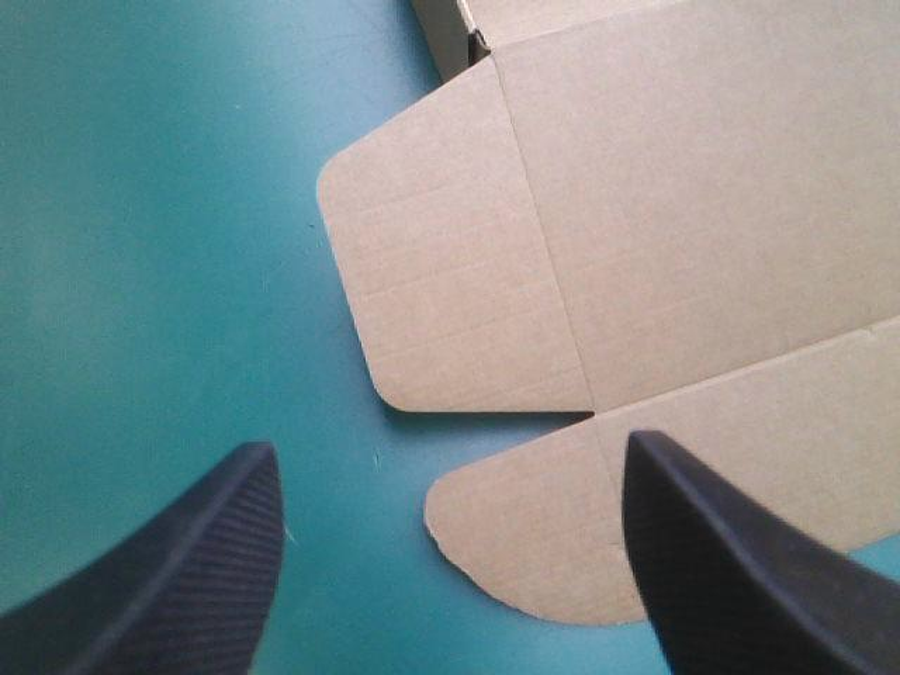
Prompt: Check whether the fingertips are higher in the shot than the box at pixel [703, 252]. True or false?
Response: false

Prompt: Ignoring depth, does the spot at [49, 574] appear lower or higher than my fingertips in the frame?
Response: lower

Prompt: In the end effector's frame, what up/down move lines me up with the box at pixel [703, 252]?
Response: down 2.9 centimeters

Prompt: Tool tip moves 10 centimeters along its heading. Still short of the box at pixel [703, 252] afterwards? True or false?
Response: true

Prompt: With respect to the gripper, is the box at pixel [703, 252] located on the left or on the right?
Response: right

